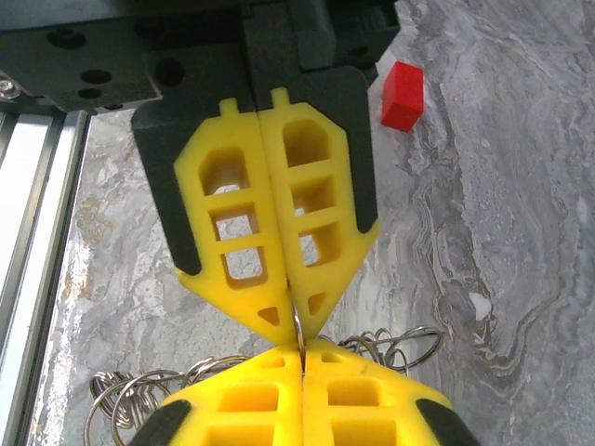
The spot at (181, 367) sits 21.0 cm from the camera.
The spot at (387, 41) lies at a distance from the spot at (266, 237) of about 7.3 cm.
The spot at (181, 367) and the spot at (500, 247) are 26.8 cm apart.
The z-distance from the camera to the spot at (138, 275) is 22.9 cm.
